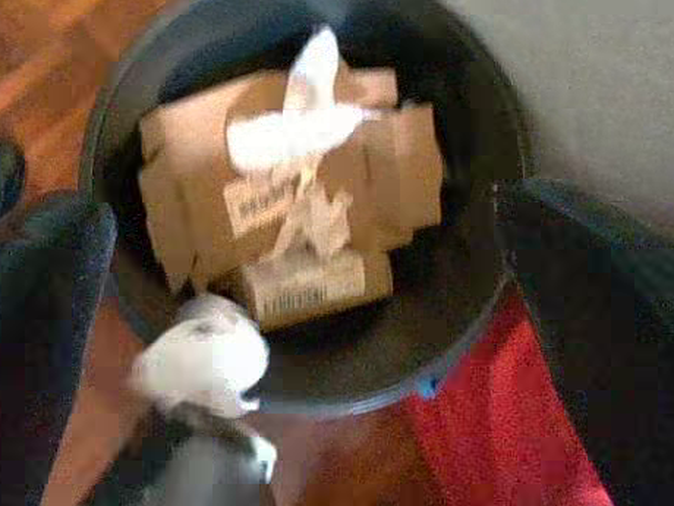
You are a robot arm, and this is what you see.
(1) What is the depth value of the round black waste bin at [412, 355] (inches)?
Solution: Looking through the camera, the round black waste bin at [412, 355] is about 16.0in away.
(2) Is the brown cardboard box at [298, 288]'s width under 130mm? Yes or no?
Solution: Yes
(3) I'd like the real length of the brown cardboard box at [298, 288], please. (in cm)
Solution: End to end, the brown cardboard box at [298, 288] spans about 12.7cm.
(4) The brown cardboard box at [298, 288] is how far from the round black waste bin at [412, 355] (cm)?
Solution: The estimated distance from the brown cardboard box at [298, 288] to the round black waste bin at [412, 355] is 11.6cm.
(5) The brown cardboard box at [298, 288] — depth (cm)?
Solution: In this image, the depth of the brown cardboard box at [298, 288] is roughly 48.5cm.
